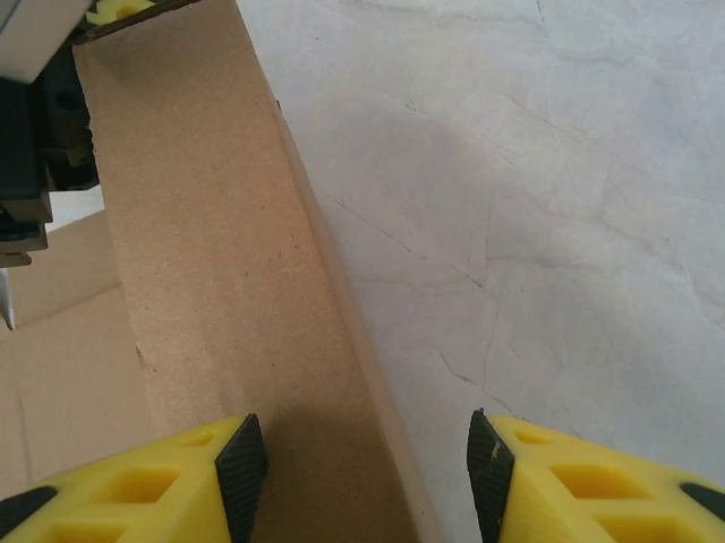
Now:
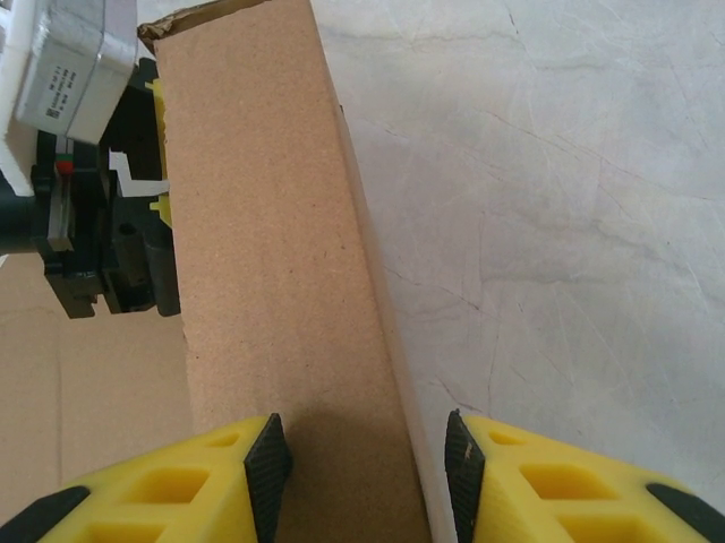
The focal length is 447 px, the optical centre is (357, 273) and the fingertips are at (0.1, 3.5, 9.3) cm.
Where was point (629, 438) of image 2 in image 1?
[612, 417]
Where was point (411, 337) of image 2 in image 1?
[414, 309]
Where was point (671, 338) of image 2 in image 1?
[660, 329]
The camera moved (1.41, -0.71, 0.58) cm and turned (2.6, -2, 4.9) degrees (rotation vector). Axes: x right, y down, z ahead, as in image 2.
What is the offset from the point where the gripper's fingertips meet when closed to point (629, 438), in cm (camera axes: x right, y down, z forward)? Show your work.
Match in image 1: (612, 417)
Lens distortion: small
Corrected for the turn = (612, 417) rotated by (-2.6, 2, -4.9) degrees = (650, 419)
Parallax in x = 650 − 629 = 21 px
Pixels from centre = 650 − 357 = 293 px
Depth = (focal length × move right − pixels from centre × move ahead) ÷ parallax = (447 × 1.41 − 293 × 0.58) ÷ 21 = (630.27 − 169.94) ÷ 21 = 460.33 ÷ 21 = 21.9 cm
Right of the camera ≈ 13.5 cm
Down from the camera ≈ 8.2 cm
Offset = (right, down, depth) − fingertips = (13.5, 8.2, 21.9) − (0.1, 3.5, 9.3) = (13.4, 4.7, 12.6) cm
Between the fingers? no
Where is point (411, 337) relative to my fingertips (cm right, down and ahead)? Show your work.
Match in image 1: (414, 309)
Lens distortion: small
Corrected for the turn = (414, 309) rotated by (-2.6, 2, -4.9) degrees = (434, 324)
Parallax in x = 434 − 411 = 23 px
Pixels from centre = 434 − 357 = 77 px
Depth = (focal length × move right − pixels from centre × move ahead) ÷ parallax = (447 × 1.41 − 77 × 0.58) ÷ 23 = (630.27 − 44.66) ÷ 23 = 585.61 ÷ 23 = 25.5 cm
Right of the camera = (x − centre x) × depth ÷ focal length = (411 − 357) × 25.5 ÷ 447 = 3.1 cm
Down from the camera = (y − centre y) × depth ÷ focal length = (337 − 273) × 25.5 ÷ 447 = 3.7 cm
Offset = (right, down, depth) − fingertips = (3.1, 3.7, 25.5) − (0.1, 3.5, 9.3) = (3.0, 0.2, 16.2) cm
Between the fingers? no
